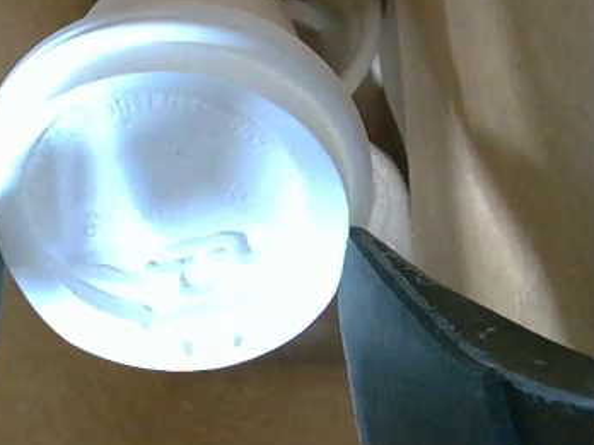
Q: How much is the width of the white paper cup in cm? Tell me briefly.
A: The width across the white paper cup works out to 7.9 cm.
